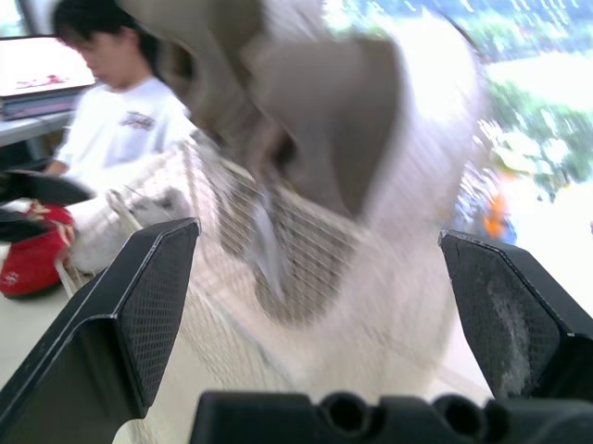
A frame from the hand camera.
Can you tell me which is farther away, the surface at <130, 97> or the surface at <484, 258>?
The surface at <130, 97>

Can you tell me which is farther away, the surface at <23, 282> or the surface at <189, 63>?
The surface at <23, 282>

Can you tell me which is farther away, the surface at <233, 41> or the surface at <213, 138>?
The surface at <213, 138>

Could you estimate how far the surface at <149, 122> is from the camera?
About 923 mm

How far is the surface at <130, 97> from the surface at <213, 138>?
About 790 mm

